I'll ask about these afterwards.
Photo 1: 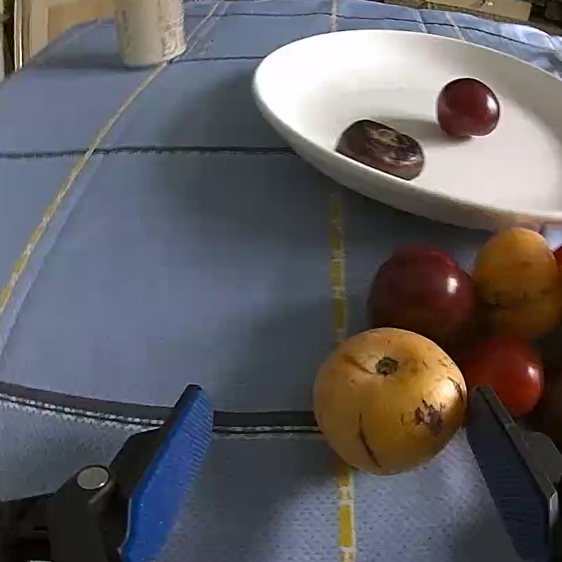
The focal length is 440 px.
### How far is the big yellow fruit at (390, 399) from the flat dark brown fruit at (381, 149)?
129 mm

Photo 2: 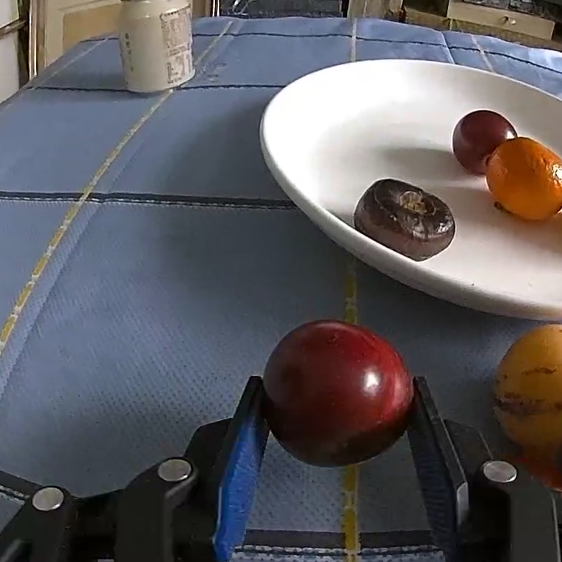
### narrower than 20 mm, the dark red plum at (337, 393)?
no

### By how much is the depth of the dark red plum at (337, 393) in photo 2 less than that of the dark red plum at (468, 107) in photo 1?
153 mm

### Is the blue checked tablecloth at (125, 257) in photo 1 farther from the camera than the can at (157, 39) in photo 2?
no

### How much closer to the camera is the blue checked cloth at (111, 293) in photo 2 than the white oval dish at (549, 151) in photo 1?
94 mm

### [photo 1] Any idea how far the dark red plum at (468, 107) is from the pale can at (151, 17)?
275 mm

